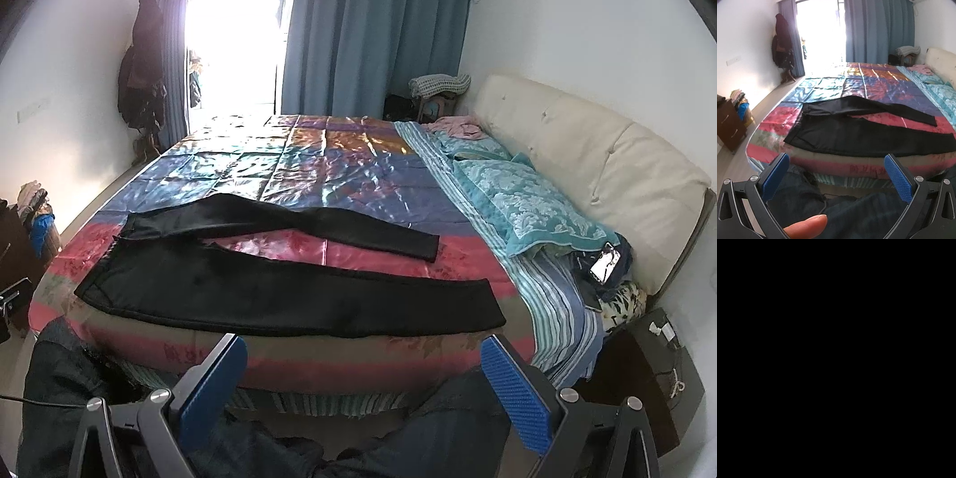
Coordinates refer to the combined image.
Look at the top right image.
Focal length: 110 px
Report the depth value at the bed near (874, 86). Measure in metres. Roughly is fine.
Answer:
0.94 metres
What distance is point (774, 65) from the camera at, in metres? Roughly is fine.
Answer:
2.11 metres
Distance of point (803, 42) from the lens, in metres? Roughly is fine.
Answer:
2.59 metres
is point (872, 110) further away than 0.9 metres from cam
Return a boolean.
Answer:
false
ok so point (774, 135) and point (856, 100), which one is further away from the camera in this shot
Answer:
point (856, 100)
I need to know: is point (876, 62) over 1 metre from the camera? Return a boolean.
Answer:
true
